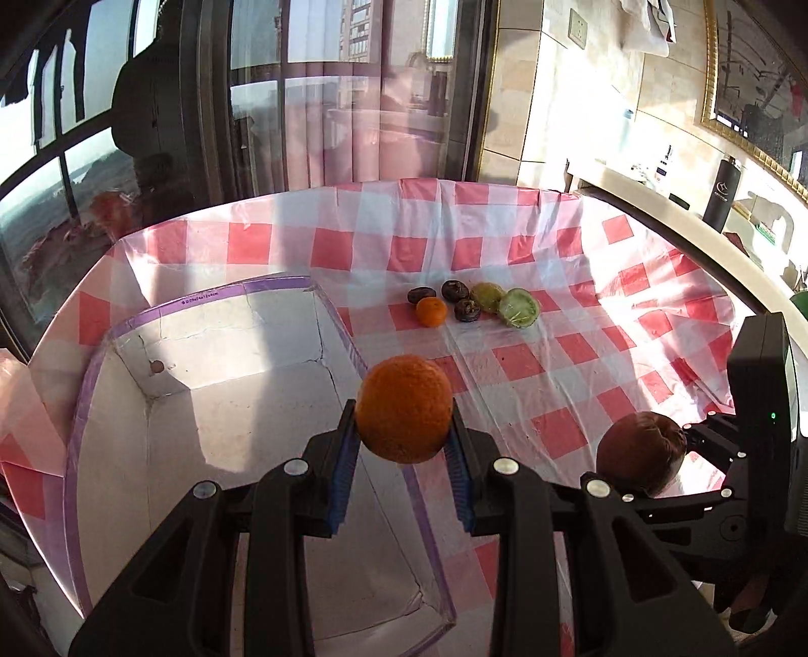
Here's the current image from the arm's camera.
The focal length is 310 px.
Operator: If this image were a map with north pointing up, which of the orange @ (402, 414) or the plastic-wrapped half fruit @ (520, 309) would lie further north?
Robot: the plastic-wrapped half fruit
Operator: Reading the photo as a north-up map, which of the plastic-wrapped half fruit @ (520, 309) or the orange @ (402, 414) would you reach first when walking in from its northern edge?
Robot: the plastic-wrapped half fruit
Operator: If a ripple spread out evenly in all directions from the camera, which object would it pass second, the orange @ (402, 414) or the plastic-wrapped half fruit @ (520, 309)?
Robot: the plastic-wrapped half fruit
